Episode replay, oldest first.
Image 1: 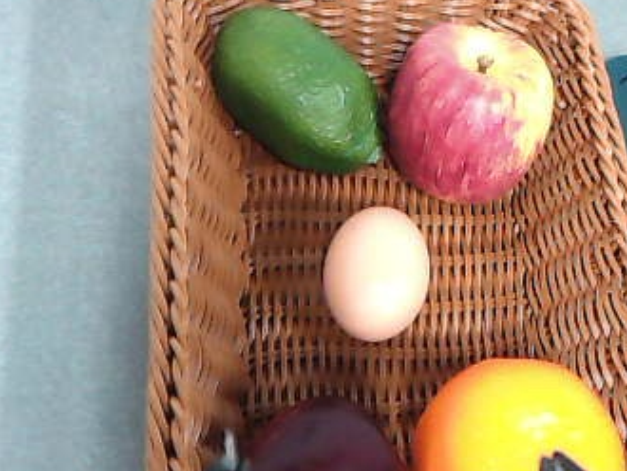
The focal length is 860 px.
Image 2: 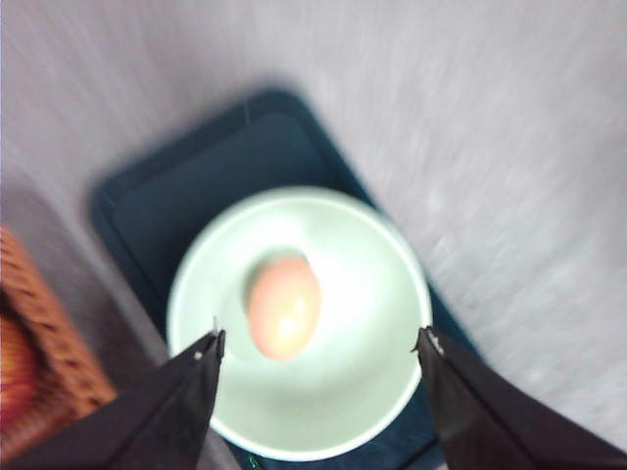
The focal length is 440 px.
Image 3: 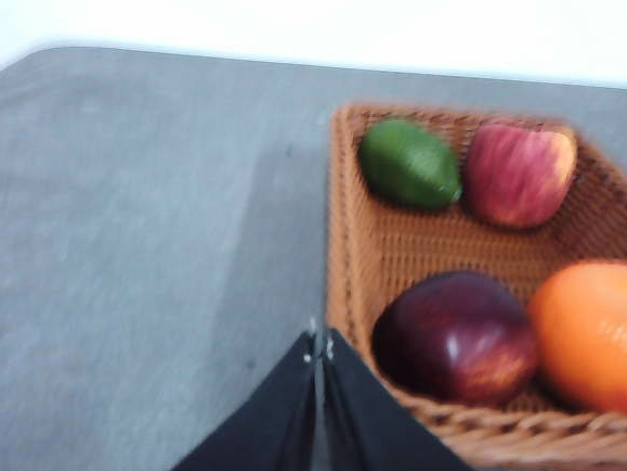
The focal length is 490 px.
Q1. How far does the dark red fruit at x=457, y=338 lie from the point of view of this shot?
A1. around 19 cm

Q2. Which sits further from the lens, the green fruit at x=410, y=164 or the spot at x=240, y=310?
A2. the green fruit at x=410, y=164

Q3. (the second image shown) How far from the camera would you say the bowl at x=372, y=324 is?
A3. around 28 cm

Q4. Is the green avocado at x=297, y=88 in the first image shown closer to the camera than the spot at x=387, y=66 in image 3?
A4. yes

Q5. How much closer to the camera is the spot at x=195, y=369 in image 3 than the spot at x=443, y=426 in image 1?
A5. 5 cm

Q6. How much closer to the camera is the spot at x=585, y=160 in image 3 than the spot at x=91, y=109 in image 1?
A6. 7 cm

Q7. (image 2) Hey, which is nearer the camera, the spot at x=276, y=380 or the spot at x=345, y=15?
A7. the spot at x=276, y=380

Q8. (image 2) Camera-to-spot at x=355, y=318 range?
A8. around 28 cm

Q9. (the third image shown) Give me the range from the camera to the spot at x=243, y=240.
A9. around 35 cm

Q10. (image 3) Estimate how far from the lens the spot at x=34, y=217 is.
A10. around 35 cm

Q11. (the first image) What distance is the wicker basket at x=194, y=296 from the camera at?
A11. around 32 cm

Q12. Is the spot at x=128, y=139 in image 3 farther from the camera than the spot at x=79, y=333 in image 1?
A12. yes

